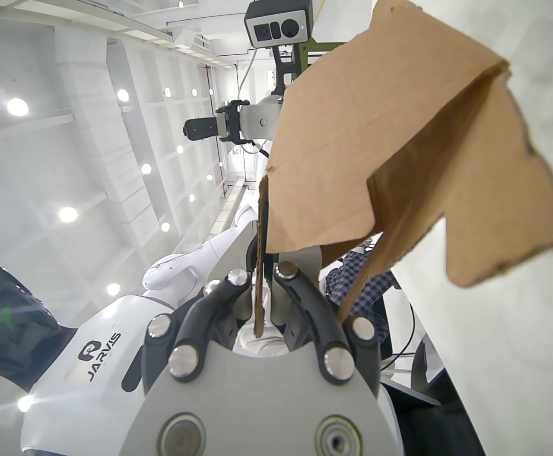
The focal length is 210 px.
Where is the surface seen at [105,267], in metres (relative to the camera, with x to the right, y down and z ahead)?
(-3.303, 0.886, 3.916)

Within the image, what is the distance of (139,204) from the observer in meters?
4.48

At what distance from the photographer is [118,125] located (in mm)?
3969

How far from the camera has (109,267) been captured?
3.92 metres

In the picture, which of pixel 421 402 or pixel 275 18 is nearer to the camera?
pixel 275 18

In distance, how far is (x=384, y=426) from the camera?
4.5 centimetres

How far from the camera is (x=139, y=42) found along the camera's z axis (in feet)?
13.32

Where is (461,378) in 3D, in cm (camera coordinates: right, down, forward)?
(23.3, 19.2, 22.7)

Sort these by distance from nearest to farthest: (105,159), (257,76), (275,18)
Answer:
(275,18) < (105,159) < (257,76)

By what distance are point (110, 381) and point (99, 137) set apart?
483.7 cm

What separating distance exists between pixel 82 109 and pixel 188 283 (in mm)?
4674

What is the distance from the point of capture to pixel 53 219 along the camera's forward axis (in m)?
3.13

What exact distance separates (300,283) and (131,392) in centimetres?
37.0

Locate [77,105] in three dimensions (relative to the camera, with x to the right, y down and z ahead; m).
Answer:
(-3.400, -2.043, 3.264)

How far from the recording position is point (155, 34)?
4.02m

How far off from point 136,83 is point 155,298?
552.4 centimetres

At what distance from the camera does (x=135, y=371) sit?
299 millimetres

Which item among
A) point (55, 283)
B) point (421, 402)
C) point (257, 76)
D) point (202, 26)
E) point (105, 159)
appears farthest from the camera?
point (257, 76)

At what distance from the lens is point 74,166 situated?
3408 millimetres

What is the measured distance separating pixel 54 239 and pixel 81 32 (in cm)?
358.9

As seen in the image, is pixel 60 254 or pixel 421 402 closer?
pixel 421 402

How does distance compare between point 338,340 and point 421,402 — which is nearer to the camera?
point 338,340

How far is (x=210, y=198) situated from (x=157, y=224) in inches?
84.16
